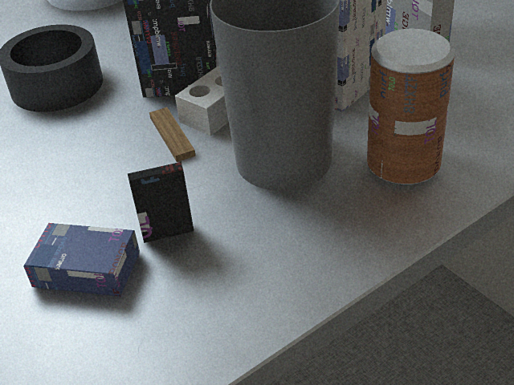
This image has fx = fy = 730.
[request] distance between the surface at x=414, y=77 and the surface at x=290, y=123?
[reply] 10.5 cm.
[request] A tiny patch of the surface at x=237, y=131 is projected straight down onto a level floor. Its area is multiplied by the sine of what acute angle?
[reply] 3°.
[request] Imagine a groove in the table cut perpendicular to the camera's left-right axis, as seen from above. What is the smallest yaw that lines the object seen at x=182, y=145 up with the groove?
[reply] 21°.
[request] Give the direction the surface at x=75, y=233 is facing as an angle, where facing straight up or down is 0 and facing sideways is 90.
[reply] 0°.
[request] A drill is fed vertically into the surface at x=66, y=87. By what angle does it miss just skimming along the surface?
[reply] 0°.
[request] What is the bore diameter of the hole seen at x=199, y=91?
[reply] 2.1 cm.
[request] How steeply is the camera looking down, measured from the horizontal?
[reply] 41°.
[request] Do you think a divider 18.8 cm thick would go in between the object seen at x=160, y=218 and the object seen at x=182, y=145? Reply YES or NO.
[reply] NO.
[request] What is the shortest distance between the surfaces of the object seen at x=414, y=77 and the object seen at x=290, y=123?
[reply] 2.7 cm.
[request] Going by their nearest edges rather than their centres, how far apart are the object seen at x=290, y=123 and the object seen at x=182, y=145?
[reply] 4.0 cm.
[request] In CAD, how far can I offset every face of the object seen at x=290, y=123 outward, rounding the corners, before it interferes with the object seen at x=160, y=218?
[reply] 6.7 cm.
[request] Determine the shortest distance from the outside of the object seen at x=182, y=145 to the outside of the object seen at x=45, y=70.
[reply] 8.4 cm.
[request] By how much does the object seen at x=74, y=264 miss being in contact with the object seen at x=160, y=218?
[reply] 1.0 cm.
